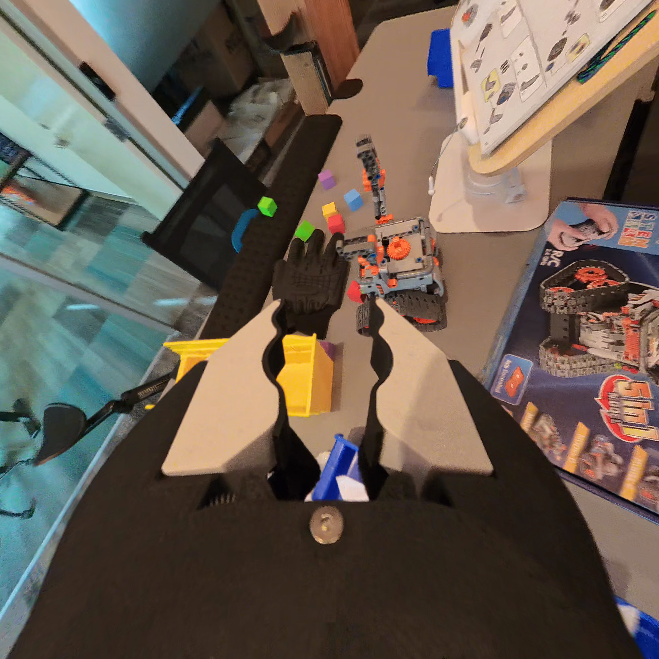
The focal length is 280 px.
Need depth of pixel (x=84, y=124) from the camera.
160.9 cm
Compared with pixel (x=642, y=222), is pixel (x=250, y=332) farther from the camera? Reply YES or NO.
NO
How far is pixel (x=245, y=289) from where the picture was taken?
55.4 cm
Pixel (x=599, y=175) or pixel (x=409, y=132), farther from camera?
Pixel (x=409, y=132)
